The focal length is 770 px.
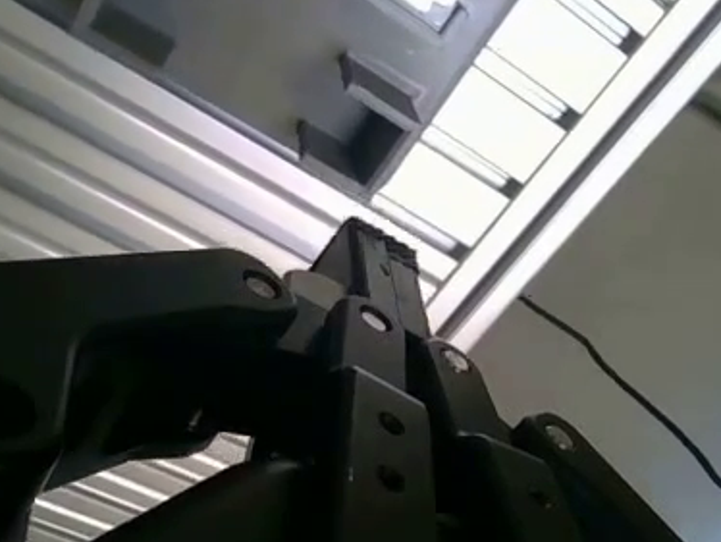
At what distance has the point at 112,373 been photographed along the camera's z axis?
0.301ft

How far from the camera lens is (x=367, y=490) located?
0.257ft

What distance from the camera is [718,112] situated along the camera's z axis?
0.639 metres

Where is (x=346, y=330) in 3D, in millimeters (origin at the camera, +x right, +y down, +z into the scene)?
(-2, 9, 111)

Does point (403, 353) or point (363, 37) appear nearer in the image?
point (403, 353)

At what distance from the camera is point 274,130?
32.8 centimetres

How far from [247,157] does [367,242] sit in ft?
0.649

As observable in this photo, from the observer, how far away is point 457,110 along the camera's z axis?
1.104 feet

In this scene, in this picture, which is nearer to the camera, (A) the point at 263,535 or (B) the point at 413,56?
(A) the point at 263,535

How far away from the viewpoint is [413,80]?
0.321m

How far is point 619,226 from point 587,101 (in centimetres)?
106.4

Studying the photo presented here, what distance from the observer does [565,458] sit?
0.109 metres

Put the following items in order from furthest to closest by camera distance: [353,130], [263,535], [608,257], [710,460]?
1. [710,460]
2. [608,257]
3. [353,130]
4. [263,535]

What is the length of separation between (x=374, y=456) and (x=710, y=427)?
1.731 meters

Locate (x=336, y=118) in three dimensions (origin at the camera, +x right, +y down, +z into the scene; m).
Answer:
(-0.010, -0.065, 0.327)

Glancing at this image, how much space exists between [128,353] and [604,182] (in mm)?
305

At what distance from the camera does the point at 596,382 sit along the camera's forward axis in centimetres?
152.8

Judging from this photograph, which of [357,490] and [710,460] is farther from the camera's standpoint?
[710,460]

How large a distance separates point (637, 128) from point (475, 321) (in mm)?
120

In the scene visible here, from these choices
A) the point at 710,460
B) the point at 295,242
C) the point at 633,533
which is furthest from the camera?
the point at 710,460

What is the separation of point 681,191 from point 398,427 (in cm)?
134.7

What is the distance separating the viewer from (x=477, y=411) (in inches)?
4.46

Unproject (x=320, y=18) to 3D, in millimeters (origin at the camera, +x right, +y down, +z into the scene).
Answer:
(-16, -100, 305)
